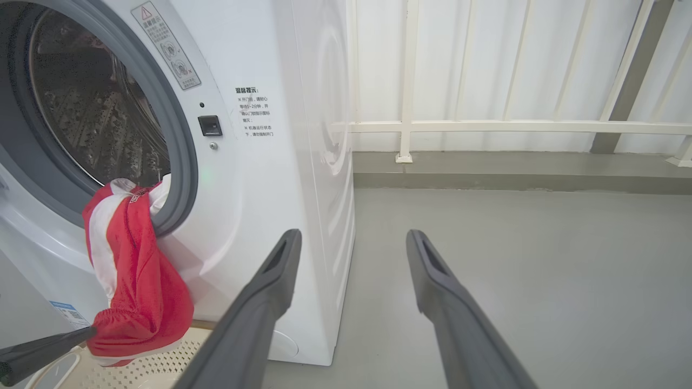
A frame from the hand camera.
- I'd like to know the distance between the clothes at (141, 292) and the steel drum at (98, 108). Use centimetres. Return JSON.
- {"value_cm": 48.7}
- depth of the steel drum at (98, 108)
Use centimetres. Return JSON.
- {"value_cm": 55.8}
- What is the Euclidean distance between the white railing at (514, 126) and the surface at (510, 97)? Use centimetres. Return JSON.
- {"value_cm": 11.5}
